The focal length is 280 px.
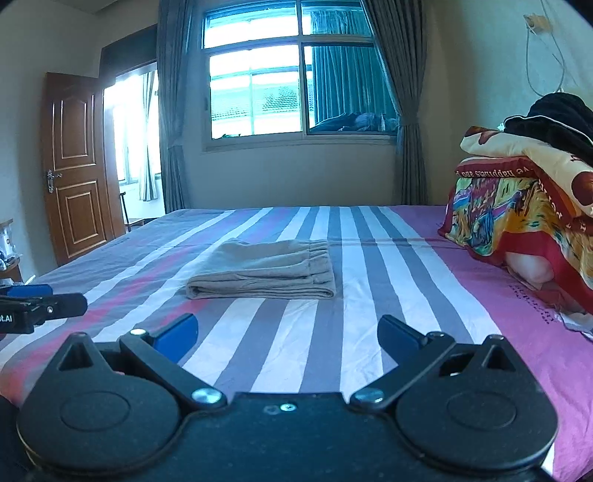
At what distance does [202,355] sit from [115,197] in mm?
2604

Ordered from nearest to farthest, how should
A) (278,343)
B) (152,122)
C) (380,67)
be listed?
(278,343)
(380,67)
(152,122)

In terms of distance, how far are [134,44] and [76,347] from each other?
2893mm

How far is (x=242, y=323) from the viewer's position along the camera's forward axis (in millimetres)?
418

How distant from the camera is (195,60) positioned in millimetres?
1775

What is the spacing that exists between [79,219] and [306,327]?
234.2cm

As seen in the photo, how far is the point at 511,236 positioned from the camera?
47.9cm

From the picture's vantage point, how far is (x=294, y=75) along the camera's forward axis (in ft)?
6.423

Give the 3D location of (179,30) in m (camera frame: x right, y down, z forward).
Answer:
(-0.901, -1.796, 1.561)

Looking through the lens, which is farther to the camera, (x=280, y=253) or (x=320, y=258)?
(x=280, y=253)

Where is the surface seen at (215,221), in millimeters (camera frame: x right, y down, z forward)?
(-321, -130, 1161)

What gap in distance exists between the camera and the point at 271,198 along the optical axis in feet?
6.694

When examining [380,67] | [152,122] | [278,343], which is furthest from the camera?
[152,122]

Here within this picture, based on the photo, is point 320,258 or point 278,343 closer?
point 278,343

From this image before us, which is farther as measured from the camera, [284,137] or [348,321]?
[284,137]

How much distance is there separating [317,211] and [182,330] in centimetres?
116.5

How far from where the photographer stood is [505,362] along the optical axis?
0.063m

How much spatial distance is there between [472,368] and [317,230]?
2.895 ft

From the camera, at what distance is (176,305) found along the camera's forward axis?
18.47 inches

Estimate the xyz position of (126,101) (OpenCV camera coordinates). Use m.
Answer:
(-2.298, -2.106, 2.951)

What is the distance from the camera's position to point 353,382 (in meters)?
0.290

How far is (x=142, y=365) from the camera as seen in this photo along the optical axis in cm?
6.6

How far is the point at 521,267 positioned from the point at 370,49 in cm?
229.4
